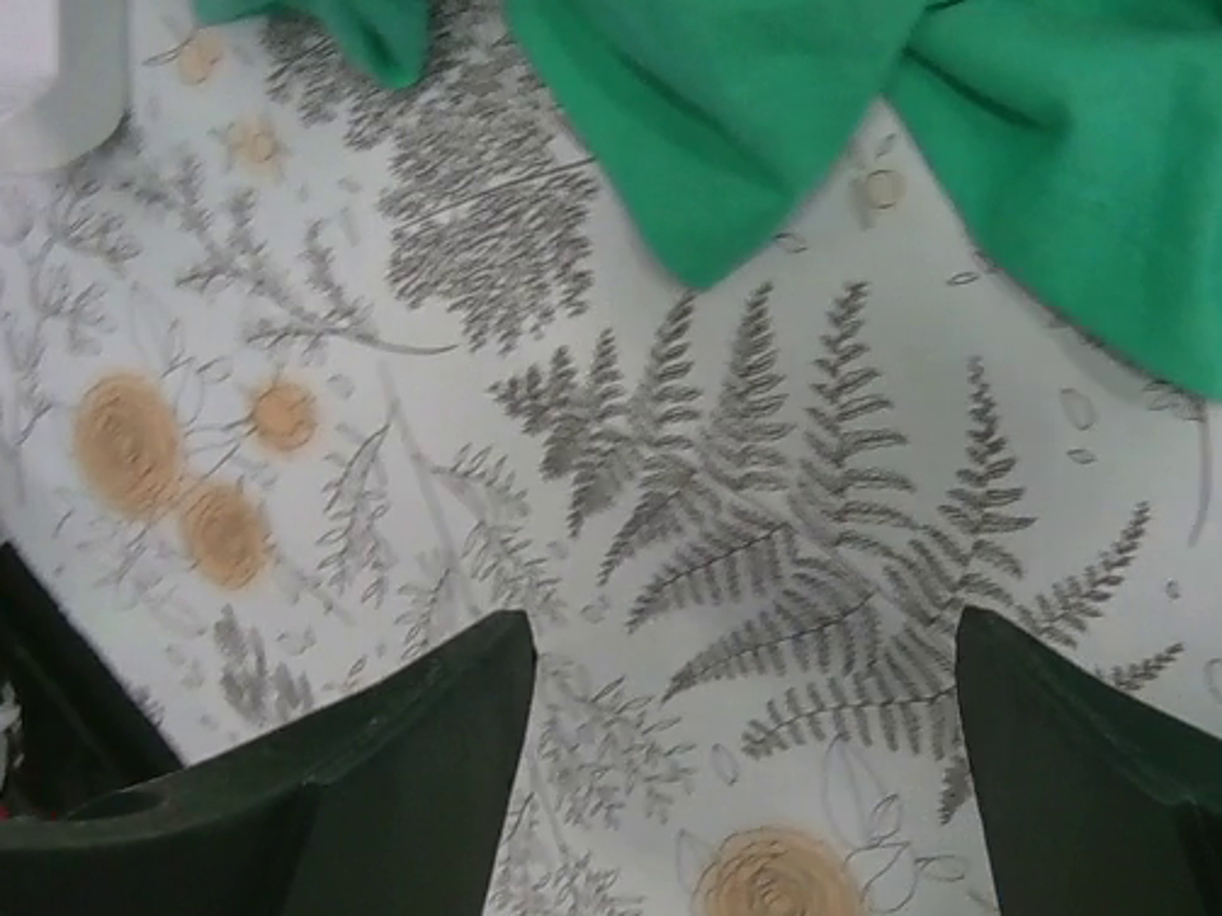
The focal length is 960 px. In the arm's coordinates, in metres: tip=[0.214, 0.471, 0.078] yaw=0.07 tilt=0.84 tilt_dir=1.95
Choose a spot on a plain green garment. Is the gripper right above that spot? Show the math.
Plain green garment: pixel (1140, 137)
Spot straight below the gripper: (833, 579)
Error right in the image ≈ 0.058 m
Error up in the image ≈ 0.081 m
Image right, in the arm's axes = (cos(yaw), sin(yaw)) = (cos(0.07), sin(0.07)) = (0.998, 0.070)
Image up, in the arm's axes = (-sin(yaw), cos(yaw)) = (-0.070, 0.998)
Move = error right × image right + error up × image up = 0.058 × (0.998, 0.070) + 0.081 × (-0.070, 0.998) = (0.052, 0.085) m
Goal = tip + move = (0.214, 0.471) + (0.052, 0.085) = (0.266, 0.556) m
Distance to move = √(0.052² + 0.085²) = 0.100 m
Lined up (within 0.02 m)? 0.100 ≥ 0.02, so no
